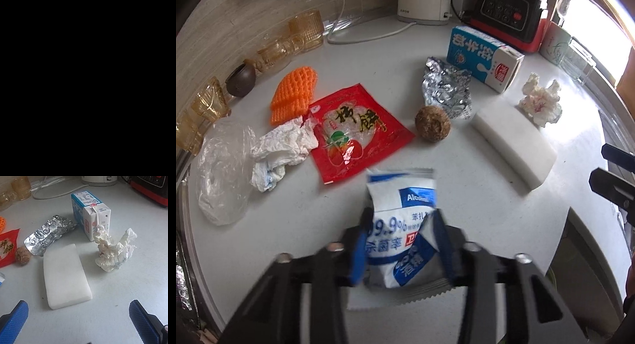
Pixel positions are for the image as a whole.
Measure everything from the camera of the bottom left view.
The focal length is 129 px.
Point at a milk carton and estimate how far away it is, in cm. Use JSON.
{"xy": [91, 216], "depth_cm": 20.1}
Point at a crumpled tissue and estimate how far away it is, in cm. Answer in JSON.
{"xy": [114, 252], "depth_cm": 17.6}
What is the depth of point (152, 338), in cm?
6.3
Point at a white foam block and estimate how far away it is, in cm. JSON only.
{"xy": [65, 275], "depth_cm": 19.0}
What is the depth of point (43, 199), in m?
0.401
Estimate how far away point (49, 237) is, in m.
0.269
